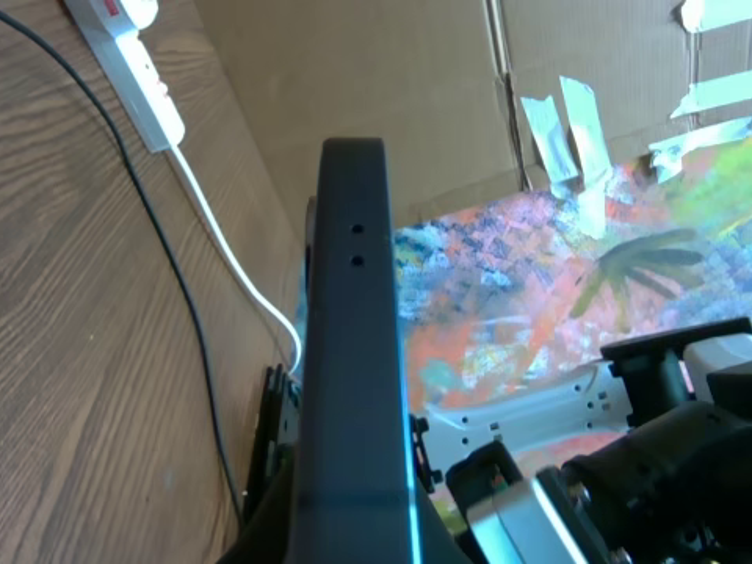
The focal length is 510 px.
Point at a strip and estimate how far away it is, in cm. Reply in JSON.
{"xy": [539, 108], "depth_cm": 88.4}
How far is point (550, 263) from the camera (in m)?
1.061
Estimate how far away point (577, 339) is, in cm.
116.7
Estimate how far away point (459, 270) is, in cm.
105.9
